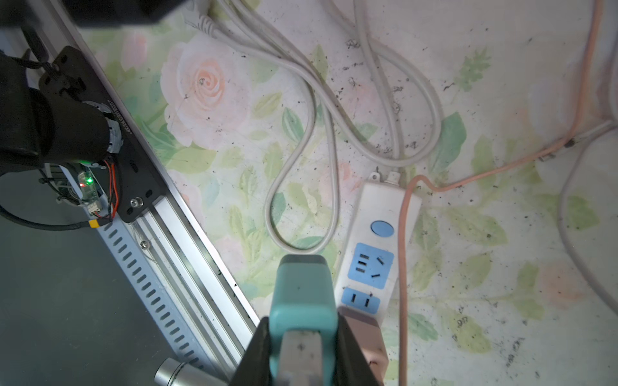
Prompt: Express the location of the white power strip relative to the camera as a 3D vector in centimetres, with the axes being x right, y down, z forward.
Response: (6.6, 0.3, 19.0)

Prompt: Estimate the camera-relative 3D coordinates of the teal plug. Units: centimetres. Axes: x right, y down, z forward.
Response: (0.0, 3.4, 8.7)

